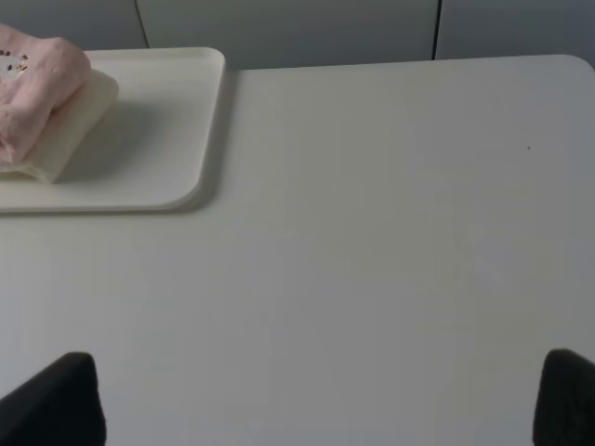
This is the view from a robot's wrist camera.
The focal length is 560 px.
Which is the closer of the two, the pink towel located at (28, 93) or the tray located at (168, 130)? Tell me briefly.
The closer one is the pink towel.
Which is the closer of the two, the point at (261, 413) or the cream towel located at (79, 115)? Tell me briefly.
The closer one is the point at (261, 413).
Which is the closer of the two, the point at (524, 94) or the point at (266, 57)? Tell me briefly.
The closer one is the point at (524, 94).
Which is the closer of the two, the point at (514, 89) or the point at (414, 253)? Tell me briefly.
The closer one is the point at (414, 253).
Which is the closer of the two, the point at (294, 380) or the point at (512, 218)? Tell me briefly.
The closer one is the point at (294, 380).
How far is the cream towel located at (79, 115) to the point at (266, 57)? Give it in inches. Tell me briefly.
Just about 10.8 inches.
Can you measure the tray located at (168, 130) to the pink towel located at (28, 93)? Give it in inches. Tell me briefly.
approx 5.1 inches
